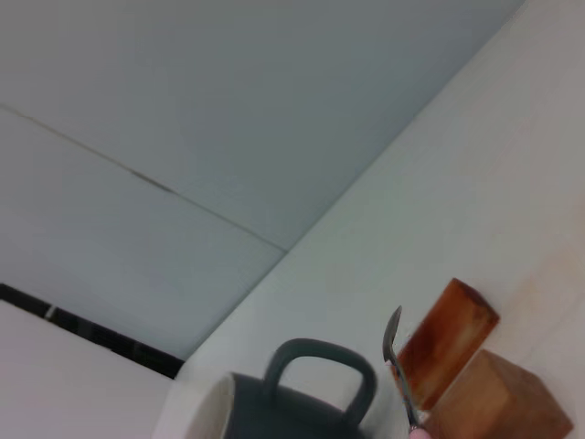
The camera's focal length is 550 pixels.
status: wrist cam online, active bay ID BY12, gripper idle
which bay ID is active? The active bay ID is BY12.
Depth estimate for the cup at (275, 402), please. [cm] 28.0 centimetres.
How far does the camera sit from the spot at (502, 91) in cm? Somewhere near 37.7 centimetres.
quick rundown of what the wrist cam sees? A dark grey mug with its handle showing sits at the bottom of the frame, next to a metal utensil and two brown blocks. The rest is mostly plain pale surfaces, with a thin seam and a dark strip on the left. The view is tilted.
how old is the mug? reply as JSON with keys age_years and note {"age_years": null, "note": "can't tell the mug's age from a photo"}
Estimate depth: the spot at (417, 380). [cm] The spot at (417, 380) sits about 27.0 centimetres away.
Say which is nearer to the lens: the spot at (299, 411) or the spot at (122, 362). The spot at (299, 411) sits closer.
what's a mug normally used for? It's normally used for drinking hot drinks like coffee or tea.
